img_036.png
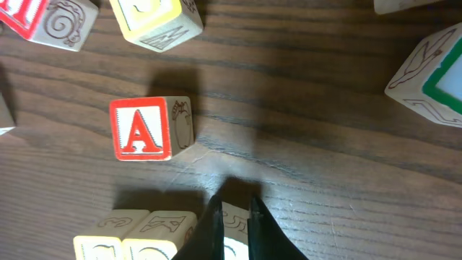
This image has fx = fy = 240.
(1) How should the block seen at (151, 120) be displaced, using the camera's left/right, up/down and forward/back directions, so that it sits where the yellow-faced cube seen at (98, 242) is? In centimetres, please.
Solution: 3.4 centimeters to the left, 6.4 centimeters down and 1.7 centimeters forward
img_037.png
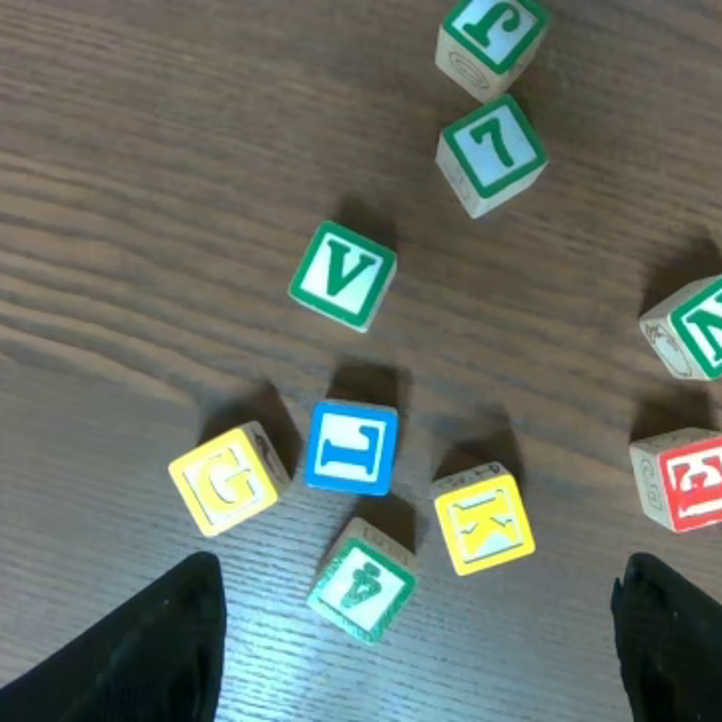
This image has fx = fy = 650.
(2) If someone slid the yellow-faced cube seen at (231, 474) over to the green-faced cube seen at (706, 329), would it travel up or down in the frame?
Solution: up
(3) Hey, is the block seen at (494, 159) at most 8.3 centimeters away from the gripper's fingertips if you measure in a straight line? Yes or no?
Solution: no
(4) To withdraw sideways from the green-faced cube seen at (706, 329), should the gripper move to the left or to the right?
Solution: left
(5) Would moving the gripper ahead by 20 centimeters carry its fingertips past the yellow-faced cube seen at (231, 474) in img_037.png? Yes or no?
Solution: yes
